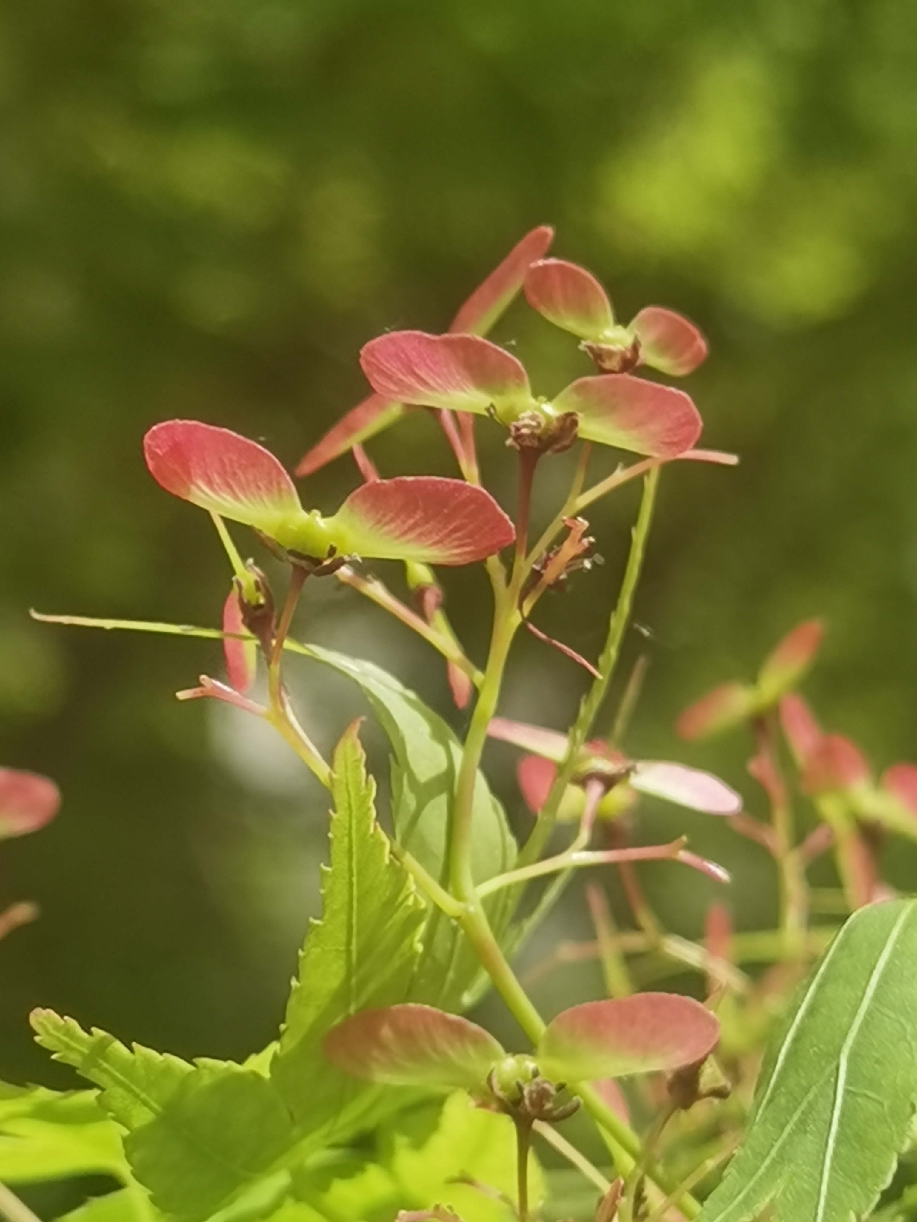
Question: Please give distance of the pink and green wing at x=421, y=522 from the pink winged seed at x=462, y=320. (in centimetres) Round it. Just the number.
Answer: 3

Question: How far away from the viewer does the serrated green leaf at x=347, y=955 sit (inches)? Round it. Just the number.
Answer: 4

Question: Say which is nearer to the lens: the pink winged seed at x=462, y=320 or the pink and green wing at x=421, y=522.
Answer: pink and green wing

